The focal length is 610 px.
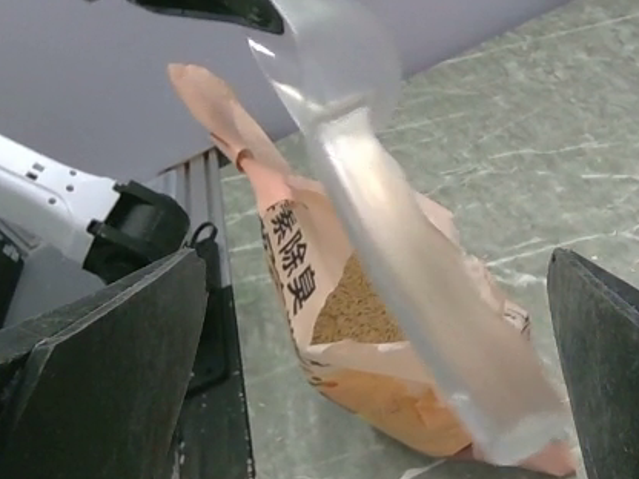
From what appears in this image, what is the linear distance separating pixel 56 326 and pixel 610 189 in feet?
1.739

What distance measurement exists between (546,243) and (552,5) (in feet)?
1.555

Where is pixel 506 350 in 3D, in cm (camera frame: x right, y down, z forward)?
(4.8, 2.9, 15.3)

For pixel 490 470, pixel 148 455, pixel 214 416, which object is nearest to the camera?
pixel 148 455

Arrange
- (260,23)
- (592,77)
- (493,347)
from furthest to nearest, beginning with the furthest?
(592,77) > (260,23) > (493,347)

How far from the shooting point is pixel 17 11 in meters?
0.708

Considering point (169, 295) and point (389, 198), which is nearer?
point (169, 295)

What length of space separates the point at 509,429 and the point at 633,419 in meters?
0.057

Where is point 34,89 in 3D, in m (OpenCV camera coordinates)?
(-0.346, -0.184, 0.770)

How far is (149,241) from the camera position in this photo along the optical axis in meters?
0.546

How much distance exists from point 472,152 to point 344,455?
34.3cm

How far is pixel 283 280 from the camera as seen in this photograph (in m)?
0.355

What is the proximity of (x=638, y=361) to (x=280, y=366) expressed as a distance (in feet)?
1.587

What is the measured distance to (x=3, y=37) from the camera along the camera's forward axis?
2.378ft

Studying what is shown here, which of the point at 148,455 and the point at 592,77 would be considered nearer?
the point at 148,455

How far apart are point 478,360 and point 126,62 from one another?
720 mm

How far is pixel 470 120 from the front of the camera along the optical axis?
68.4 centimetres

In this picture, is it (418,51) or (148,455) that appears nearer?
(148,455)

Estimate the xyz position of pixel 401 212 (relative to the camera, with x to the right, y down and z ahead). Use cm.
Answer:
(2.5, -0.8, 17.8)

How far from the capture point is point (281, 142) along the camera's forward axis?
0.832 meters

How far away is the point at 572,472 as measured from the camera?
386 mm

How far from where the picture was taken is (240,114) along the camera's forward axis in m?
0.358

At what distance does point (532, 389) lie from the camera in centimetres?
14.8
